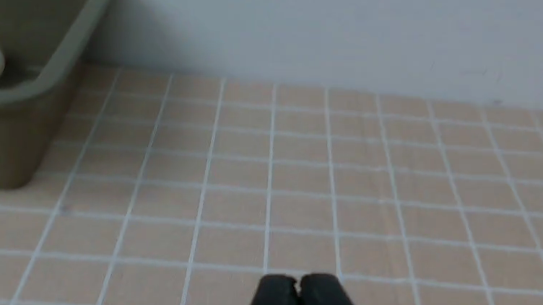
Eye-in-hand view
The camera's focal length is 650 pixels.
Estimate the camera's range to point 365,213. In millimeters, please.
approximately 468 mm
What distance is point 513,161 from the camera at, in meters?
approximately 0.54 m
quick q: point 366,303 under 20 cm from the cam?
no
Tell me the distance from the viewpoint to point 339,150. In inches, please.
approximately 21 in
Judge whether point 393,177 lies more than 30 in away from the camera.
no
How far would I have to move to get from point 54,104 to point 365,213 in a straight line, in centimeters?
approximately 24 cm
